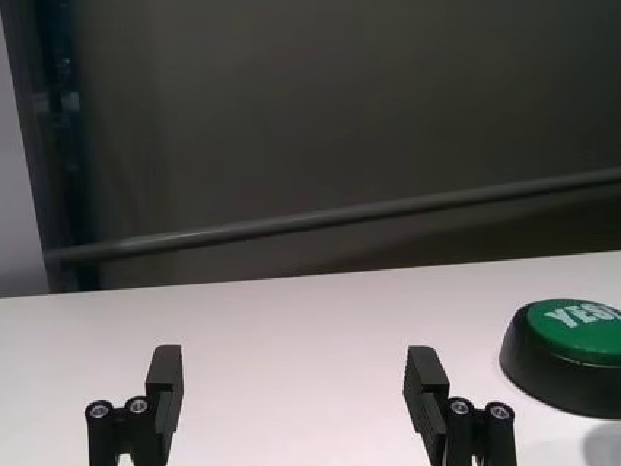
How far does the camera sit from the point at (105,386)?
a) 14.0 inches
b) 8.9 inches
a

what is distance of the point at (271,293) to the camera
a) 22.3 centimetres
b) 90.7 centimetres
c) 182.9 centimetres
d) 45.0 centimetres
d

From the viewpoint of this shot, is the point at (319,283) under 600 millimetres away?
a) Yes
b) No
a

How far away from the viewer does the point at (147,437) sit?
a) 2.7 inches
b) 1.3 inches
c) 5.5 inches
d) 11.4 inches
c

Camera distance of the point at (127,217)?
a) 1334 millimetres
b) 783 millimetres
b

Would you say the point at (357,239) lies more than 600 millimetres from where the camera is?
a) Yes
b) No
a

